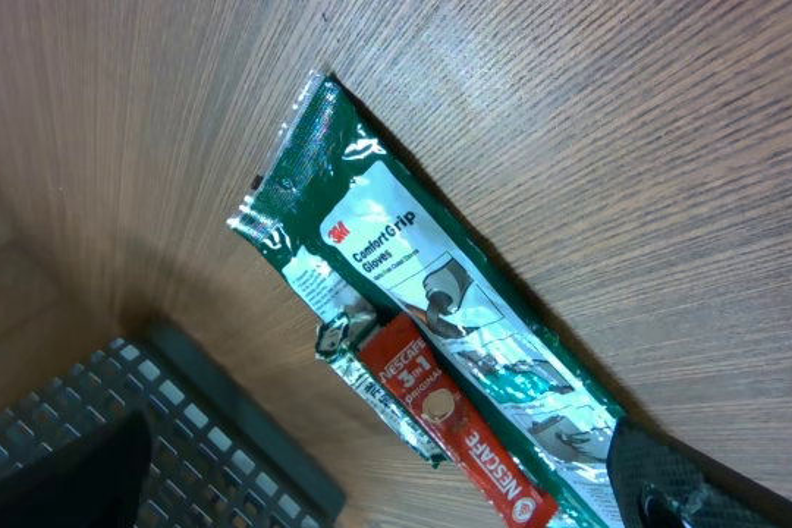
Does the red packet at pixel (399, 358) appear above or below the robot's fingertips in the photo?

Above.

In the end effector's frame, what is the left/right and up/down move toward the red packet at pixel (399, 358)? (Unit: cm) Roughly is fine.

Right by 1 cm, down by 7 cm.

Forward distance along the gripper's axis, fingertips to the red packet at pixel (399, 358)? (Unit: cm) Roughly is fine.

13 cm.

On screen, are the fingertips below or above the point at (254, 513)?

Above.

